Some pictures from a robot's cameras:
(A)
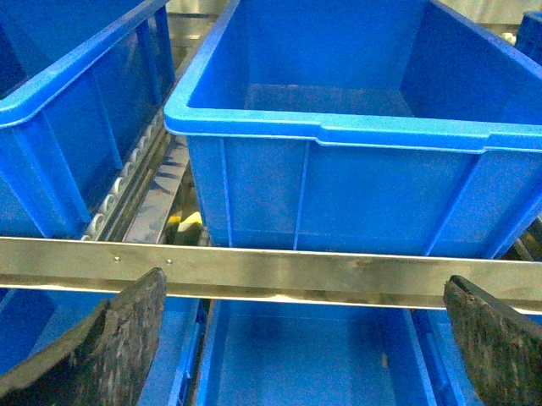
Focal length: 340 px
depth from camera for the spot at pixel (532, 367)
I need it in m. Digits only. 0.071
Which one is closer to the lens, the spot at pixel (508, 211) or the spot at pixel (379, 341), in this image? spot at pixel (508, 211)
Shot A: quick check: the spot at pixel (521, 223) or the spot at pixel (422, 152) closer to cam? spot at pixel (422, 152)
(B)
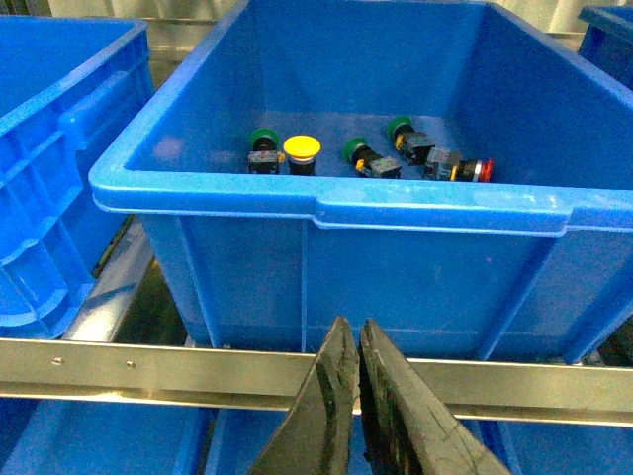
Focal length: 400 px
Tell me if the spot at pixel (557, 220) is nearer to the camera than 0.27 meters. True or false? true
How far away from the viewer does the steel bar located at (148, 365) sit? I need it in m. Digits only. 0.291
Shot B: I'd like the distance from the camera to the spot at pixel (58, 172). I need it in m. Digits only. 0.299
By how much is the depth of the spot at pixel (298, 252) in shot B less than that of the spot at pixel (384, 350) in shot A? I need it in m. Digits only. 0.600
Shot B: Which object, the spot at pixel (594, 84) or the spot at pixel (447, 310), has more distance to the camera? spot at pixel (594, 84)
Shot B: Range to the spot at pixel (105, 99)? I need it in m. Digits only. 0.344
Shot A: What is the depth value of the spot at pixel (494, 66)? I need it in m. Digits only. 0.382
